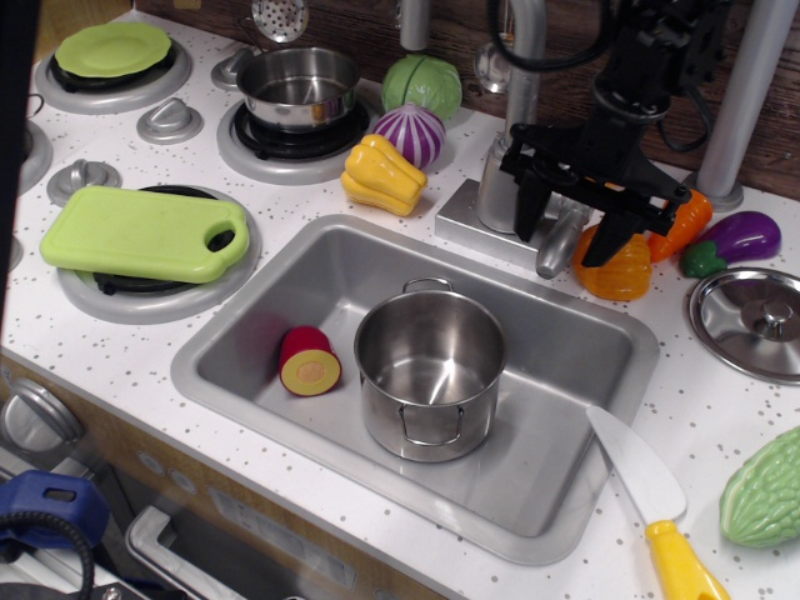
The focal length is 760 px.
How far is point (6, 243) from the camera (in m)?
0.145
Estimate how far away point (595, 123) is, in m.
0.390
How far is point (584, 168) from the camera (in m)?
0.410
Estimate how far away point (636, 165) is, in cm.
41.9
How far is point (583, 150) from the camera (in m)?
0.404
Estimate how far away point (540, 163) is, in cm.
42.6
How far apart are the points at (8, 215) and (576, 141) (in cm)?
33.8
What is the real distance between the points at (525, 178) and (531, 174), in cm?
0.5
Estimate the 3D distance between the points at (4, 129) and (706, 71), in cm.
33.3
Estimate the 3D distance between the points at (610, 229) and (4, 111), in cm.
35.0
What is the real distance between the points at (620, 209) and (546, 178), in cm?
4.4
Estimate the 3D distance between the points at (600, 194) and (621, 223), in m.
0.020
